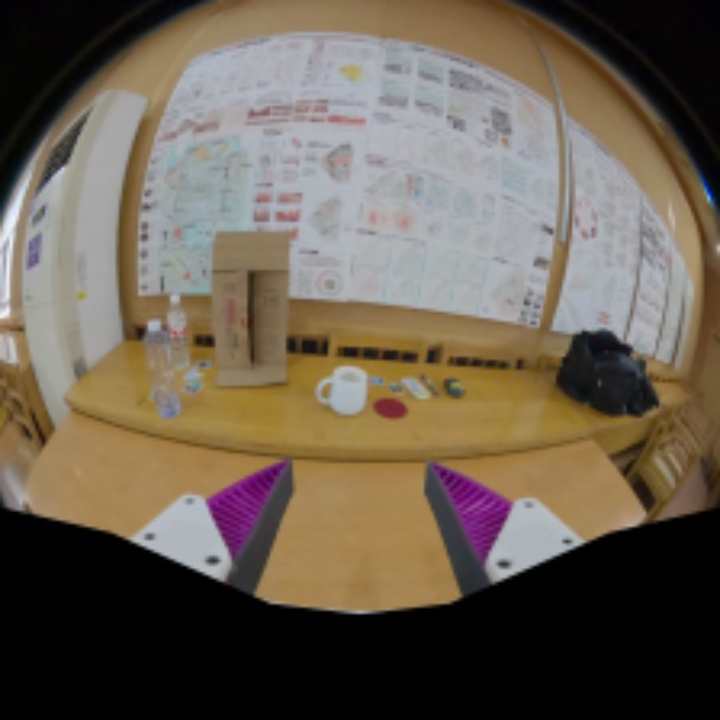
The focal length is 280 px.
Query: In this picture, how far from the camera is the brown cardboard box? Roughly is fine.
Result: I'd estimate 30 inches.
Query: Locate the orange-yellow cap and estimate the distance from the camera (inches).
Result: I can't spot any orange-yellow cap.
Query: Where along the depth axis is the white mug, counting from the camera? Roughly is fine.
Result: The camera is 26 inches from the white mug.
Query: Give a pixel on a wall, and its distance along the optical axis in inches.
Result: <387, 146>, 28 inches
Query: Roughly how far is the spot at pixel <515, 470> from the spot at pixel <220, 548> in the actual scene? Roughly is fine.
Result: About 29 inches, straight-line.
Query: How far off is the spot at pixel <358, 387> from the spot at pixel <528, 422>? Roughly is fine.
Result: Best guess: 21 inches.
